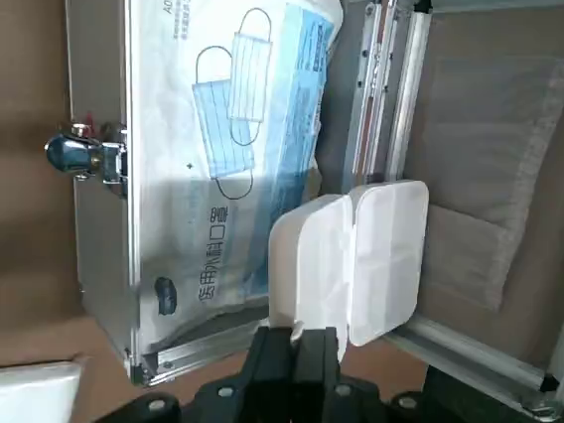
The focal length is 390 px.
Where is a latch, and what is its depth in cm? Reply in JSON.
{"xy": [77, 154], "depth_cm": 17.2}
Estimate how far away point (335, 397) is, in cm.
10.1
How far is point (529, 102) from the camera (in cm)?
22.9
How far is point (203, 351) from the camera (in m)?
0.24
